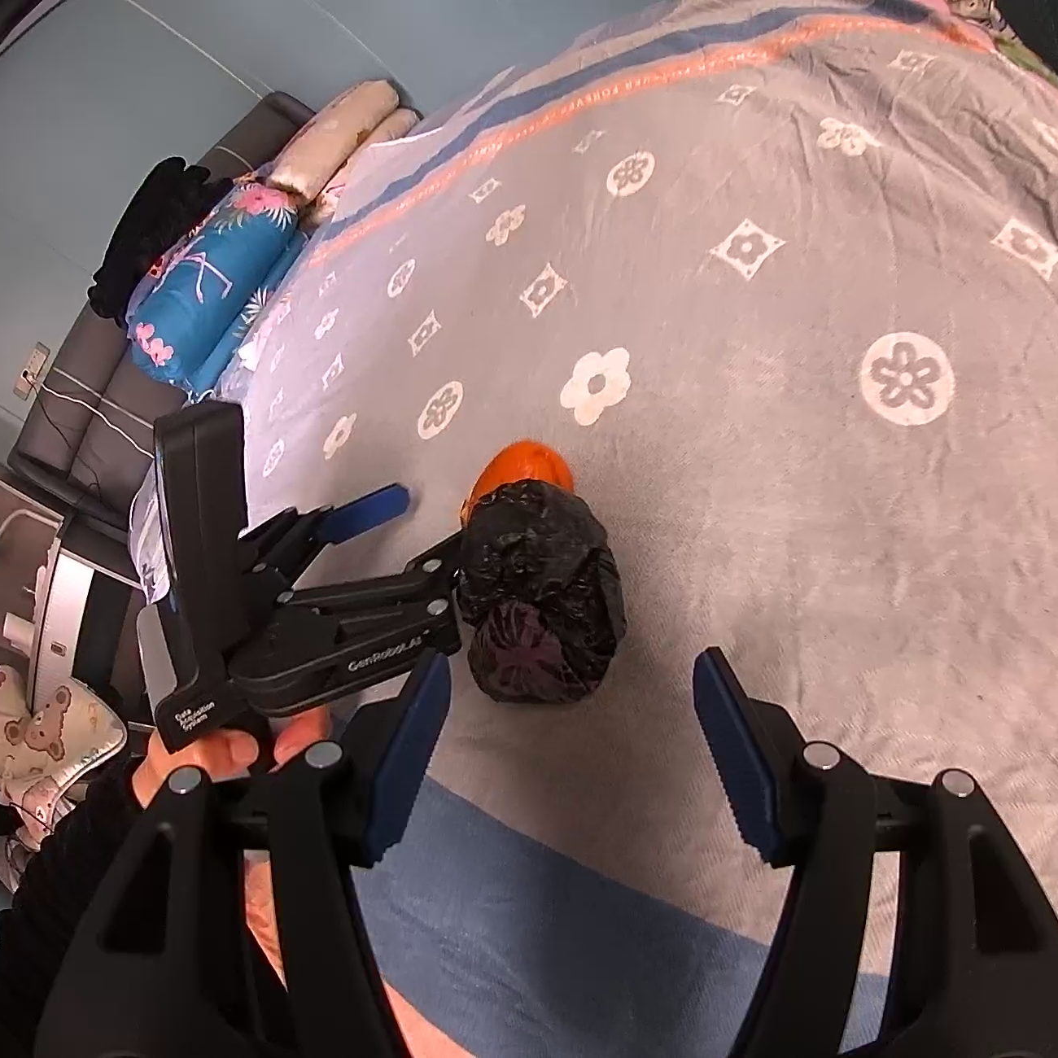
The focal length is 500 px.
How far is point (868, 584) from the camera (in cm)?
15.3
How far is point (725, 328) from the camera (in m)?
0.227
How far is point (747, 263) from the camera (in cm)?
23.0
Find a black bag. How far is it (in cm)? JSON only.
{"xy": [540, 607], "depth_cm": 17.3}
